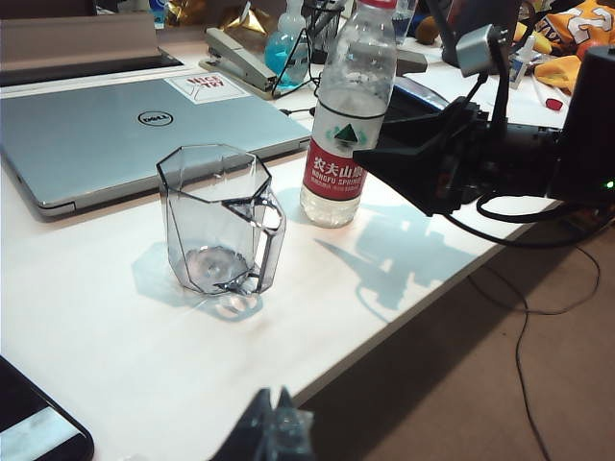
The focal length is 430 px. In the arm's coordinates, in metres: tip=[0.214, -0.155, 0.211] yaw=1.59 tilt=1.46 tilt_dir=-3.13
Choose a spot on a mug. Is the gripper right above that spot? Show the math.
Mug: pixel (219, 221)
Where the gripper would land: below the image
Gap right in the image ≈ -0.049 m
Gap up in the image ≈ 0.195 m
Image right, in the arm's axes = (cos(yaw), sin(yaw)) = (cos(1.59), sin(1.59)) = (-0.019, 1.000)
Image up, in the arm's axes = (-sin(yaw), cos(yaw)) = (-1.000, -0.019)
Move = gap right · image right + gap up · image up = -0.049 · (-0.019, 1.000) + 0.195 · (-1.000, -0.019) = (-0.194, -0.053) m
Target = tip + move = (0.214, -0.155) + (-0.194, -0.053) = (0.020, -0.208) m
Distance to move = √((-0.194)² + (-0.053)²) = 0.201 m
Lined up (within 0.02 m)? 0.201 ≥ 0.02, so no
